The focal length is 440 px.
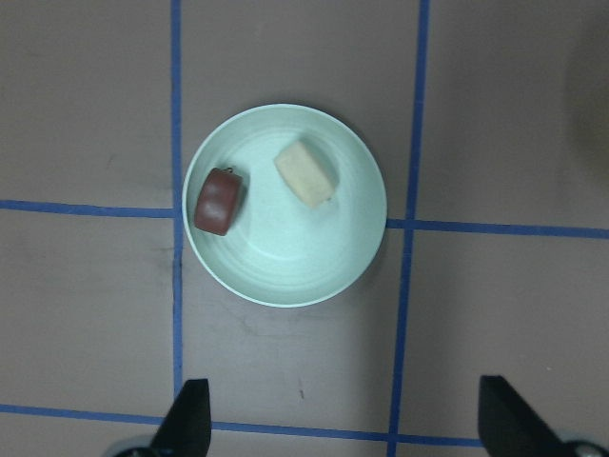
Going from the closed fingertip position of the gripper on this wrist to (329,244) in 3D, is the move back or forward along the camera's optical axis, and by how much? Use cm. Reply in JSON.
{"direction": "forward", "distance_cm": 30.1}

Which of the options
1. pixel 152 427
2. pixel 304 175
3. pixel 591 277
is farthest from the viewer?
pixel 152 427

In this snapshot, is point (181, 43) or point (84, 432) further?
point (84, 432)

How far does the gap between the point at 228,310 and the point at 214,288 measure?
0.030 meters

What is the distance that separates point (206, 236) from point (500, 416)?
36.6cm

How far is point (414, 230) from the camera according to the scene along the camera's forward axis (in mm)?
458

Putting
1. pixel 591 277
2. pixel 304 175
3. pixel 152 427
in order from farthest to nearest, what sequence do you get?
pixel 152 427, pixel 591 277, pixel 304 175

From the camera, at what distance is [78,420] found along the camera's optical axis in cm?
50.7

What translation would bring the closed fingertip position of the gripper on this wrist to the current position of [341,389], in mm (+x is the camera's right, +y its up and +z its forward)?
(24, -121, 327)

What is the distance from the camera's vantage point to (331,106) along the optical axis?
0.443 meters

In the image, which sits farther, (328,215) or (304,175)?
(328,215)

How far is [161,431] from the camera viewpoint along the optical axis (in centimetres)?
11.4

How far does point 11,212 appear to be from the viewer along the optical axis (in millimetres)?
473

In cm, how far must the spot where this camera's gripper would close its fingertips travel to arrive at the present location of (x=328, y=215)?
30.5

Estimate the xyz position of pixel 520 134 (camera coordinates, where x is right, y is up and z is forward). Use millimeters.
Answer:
(212, 93, 438)

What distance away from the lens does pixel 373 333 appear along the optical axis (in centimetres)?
47.6

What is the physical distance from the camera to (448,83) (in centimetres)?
43.4

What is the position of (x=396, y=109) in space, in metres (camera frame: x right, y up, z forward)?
(0.088, 0.118, 0.441)

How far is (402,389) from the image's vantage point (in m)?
0.484

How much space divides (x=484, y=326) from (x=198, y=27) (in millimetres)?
427

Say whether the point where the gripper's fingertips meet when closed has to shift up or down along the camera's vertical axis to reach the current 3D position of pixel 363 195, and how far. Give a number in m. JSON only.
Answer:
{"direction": "up", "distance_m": 0.091}

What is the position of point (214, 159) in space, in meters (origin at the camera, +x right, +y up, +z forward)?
(-0.095, 0.069, 0.445)

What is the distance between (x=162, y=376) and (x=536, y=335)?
1.348 ft

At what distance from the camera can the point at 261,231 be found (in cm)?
46.2

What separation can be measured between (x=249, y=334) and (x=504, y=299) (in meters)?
0.275

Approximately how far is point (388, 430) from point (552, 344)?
7.89 inches

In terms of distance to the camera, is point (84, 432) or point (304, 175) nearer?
point (304, 175)
